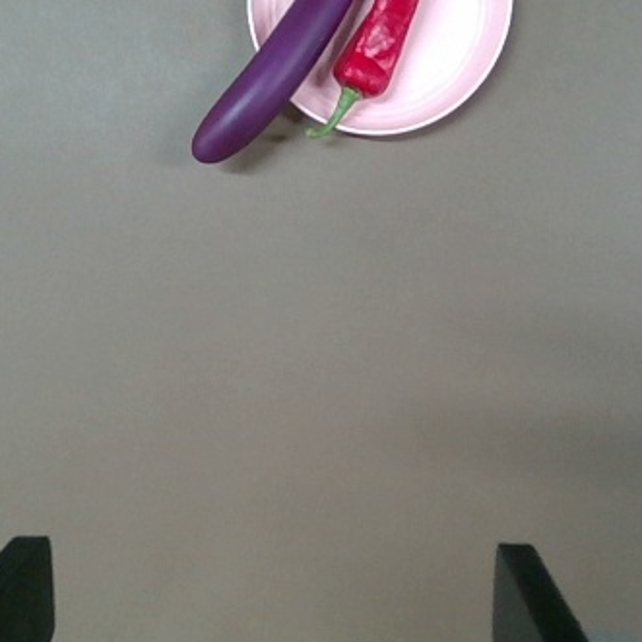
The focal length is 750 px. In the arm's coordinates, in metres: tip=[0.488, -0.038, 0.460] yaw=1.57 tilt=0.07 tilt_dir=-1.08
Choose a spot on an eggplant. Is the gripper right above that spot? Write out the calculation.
Eggplant: at (274, 72)
Spot straight below the gripper: (344, 310)
Error right in the picture ≈ -0.044 m
Error up in the picture ≈ 0.181 m
Picture right, in the arm's axes = (cos(yaw), sin(yaw)) = (cos(1.57), sin(1.57)) = (0.001, 1.000)
Picture up, in the arm's axes = (-sin(yaw), cos(yaw)) = (-1.000, 0.001)
Move = error right × picture right + error up × picture up = -0.044 × (0.001, 1.000) + 0.181 × (-1.000, 0.001) = (-0.181, -0.044) m
Target = tip + move = (0.488, -0.038) + (-0.181, -0.044) = (0.307, -0.082) m
Length of the move = √((-0.181)² + (-0.044)²) = 0.186 m
Lined up (within 0.02 m)? 0.186 ≥ 0.02, so no
